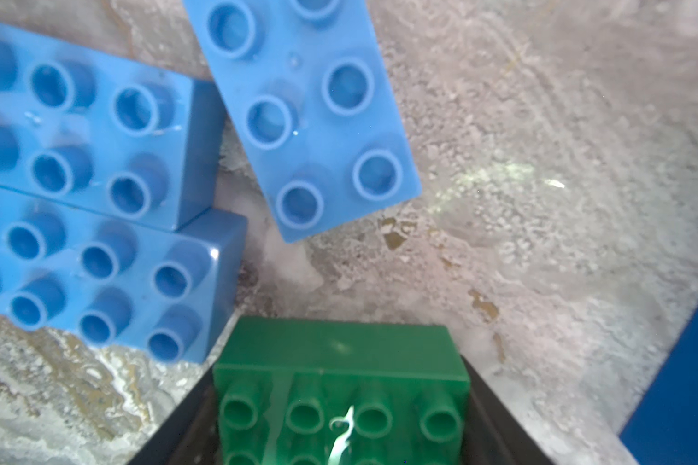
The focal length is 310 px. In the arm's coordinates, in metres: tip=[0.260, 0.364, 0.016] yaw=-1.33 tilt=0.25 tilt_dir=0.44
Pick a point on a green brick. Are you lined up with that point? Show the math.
Green brick: at (272, 426)
Where the gripper would land: (337, 374)
Error right in the picture ≈ -0.015 m
Error up in the picture ≈ 0.001 m
Picture right, in the arm's axes = (cos(yaw), sin(yaw)) = (cos(-1.33), sin(-1.33)) = (0.238, -0.971)
Picture up, in the arm's axes = (-sin(yaw), cos(yaw)) = (0.971, 0.238)
Move = error right × picture right + error up × picture up = -0.015 × (0.238, -0.971) + 0.001 × (0.971, 0.238) = (-0.003, 0.015) m
Target = tip + move = (0.260, 0.364) + (-0.003, 0.015) = (0.257, 0.379) m
Length of the move = √((-0.003)² + 0.015²) = 0.015 m
Lined up (within 0.02 m)? 0.015 < 0.02, so yes
